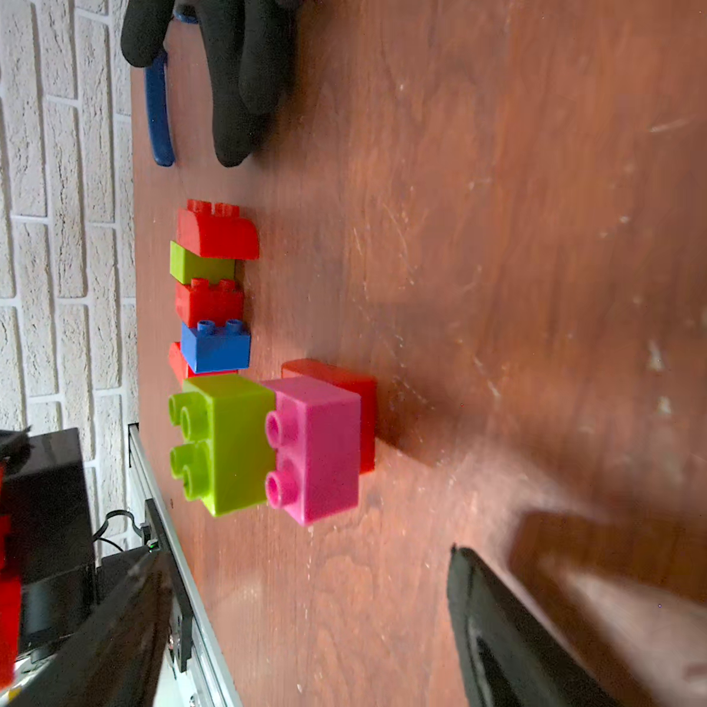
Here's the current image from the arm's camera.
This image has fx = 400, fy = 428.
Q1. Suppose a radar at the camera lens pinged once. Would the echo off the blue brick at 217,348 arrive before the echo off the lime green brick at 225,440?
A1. no

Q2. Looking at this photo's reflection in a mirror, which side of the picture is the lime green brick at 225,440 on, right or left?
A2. right

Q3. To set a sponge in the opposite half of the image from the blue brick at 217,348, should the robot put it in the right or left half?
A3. right

